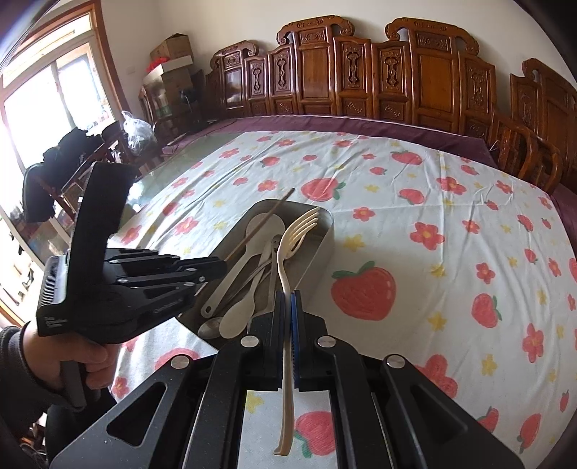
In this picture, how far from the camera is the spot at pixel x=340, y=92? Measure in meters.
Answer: Around 1.041 meters
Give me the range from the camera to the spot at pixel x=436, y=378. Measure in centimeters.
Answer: Around 15.8 centimeters
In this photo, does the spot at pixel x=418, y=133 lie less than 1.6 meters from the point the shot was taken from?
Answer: Yes
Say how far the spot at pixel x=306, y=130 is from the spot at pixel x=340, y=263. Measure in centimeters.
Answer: Around 91.2 centimeters
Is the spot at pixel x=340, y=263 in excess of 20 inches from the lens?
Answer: No
